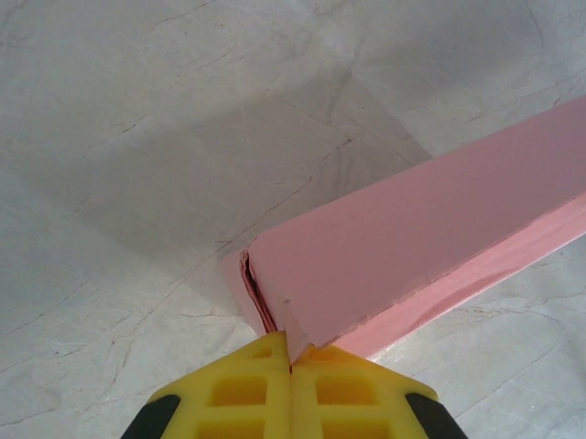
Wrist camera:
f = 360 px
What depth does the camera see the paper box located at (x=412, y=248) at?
3.6 inches
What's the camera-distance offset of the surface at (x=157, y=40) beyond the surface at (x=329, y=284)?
4.5 inches
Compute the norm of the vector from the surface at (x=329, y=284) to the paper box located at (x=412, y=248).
1.0 inches
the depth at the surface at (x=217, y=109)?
8.0 inches
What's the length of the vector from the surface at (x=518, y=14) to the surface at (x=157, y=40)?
10.3 inches
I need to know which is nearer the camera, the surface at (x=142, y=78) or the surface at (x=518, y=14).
The surface at (x=142, y=78)
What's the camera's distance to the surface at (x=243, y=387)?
2.8 inches
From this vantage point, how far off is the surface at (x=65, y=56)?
7.3 inches
